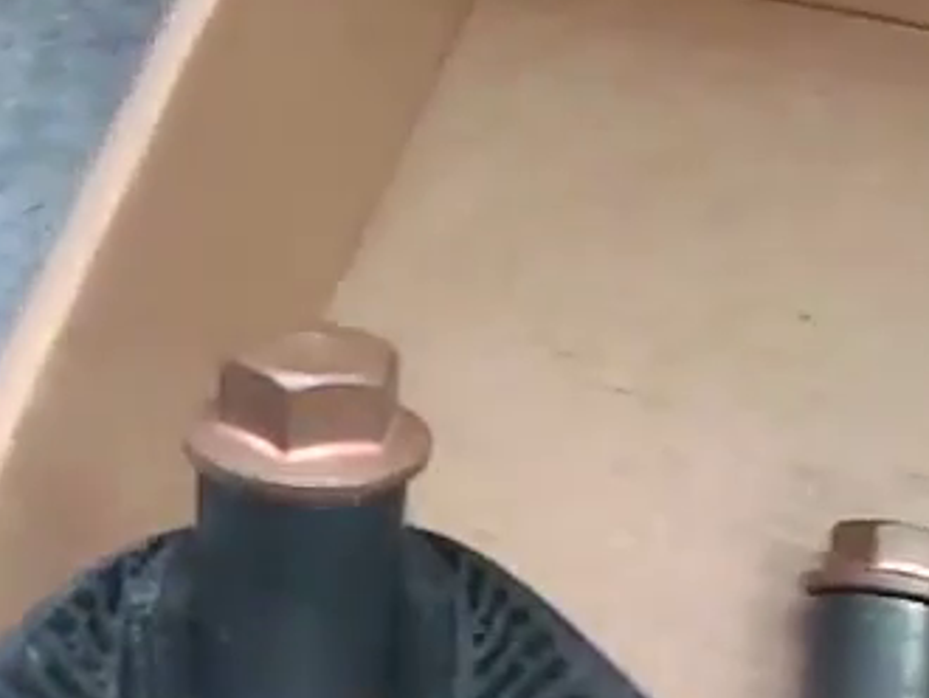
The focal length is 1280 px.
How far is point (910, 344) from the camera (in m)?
0.191
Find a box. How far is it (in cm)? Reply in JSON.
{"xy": [761, 201], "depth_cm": 20.5}
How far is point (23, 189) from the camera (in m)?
0.233
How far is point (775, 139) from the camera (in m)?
0.209
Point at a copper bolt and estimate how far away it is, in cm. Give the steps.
Location: (305, 423)
Opposite edges: (201, 468), (396, 387)
Apparent span = √((396 - 201)² + (468 - 387)²) = 211 px
Physical span ≈ 1.8 cm
Distance = focal length · physical span / apparent span = 1280 · 1.8 / 211 = 10.9 cm
